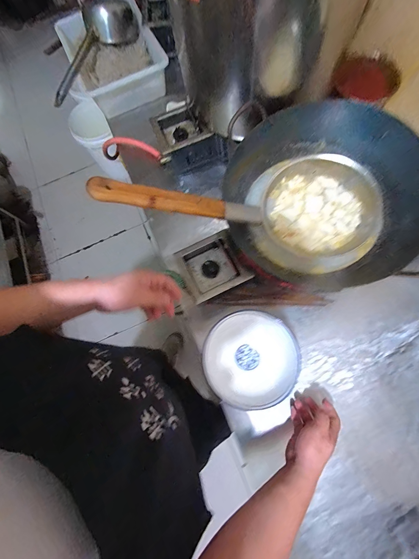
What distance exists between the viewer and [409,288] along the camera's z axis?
620mm

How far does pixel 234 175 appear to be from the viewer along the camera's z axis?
0.55 metres

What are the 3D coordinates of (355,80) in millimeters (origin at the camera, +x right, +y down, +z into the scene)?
(446, -608, 762)

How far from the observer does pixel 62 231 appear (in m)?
1.66

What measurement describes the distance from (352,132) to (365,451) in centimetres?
68.9

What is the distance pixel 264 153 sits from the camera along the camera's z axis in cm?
57.0

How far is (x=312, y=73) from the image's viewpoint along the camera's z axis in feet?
1.78

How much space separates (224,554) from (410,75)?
1098mm

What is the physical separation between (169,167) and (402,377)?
839 mm

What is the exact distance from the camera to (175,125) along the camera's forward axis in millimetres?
721

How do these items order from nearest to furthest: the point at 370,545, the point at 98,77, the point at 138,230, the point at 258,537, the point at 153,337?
the point at 258,537 → the point at 370,545 → the point at 98,77 → the point at 153,337 → the point at 138,230

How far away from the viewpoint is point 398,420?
21.74 inches

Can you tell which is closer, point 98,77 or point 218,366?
point 218,366

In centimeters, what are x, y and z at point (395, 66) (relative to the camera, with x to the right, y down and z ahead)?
(51.0, -58.3, 68.4)

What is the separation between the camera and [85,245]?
162.4cm

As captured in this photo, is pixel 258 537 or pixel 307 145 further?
pixel 307 145

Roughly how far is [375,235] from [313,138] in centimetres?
25.9

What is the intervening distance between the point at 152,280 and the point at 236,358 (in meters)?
0.30

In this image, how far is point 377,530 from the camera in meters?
0.51

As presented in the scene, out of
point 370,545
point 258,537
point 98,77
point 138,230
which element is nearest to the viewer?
point 258,537

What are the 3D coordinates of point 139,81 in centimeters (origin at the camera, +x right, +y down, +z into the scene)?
(-21.6, -60.6, 76.5)

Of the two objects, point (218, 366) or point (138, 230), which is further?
point (138, 230)

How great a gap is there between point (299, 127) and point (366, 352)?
0.54 m
